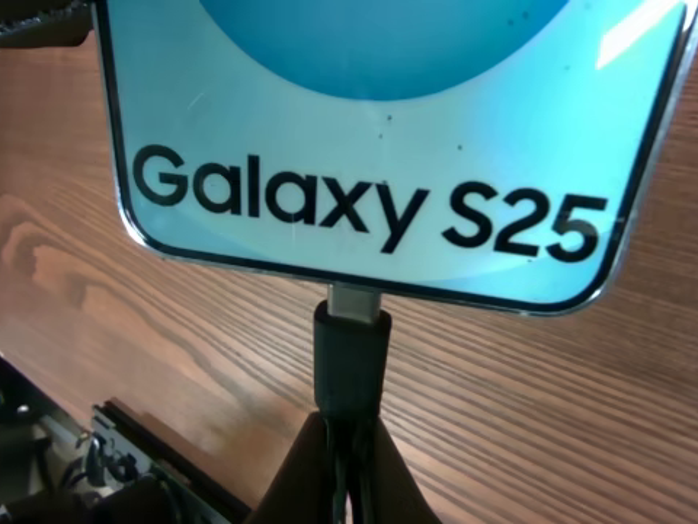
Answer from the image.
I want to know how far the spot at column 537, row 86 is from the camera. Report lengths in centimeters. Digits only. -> 5.4
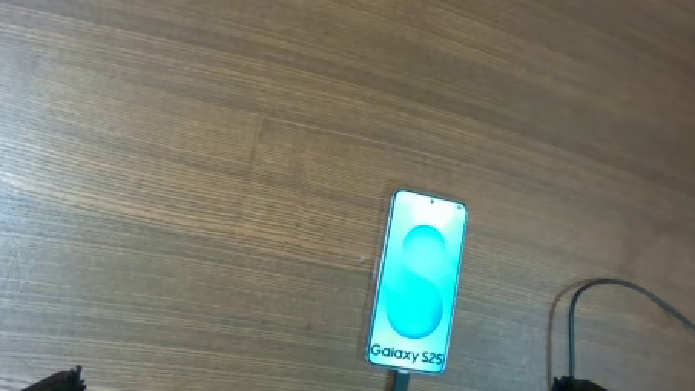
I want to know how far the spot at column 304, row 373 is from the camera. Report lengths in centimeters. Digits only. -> 38.2
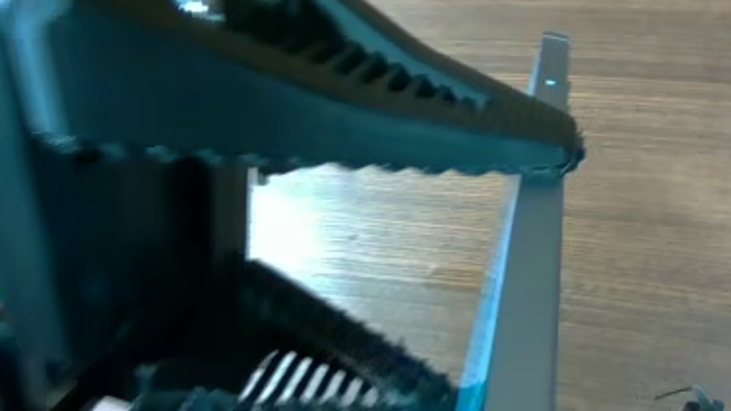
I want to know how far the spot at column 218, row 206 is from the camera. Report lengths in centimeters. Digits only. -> 16.0
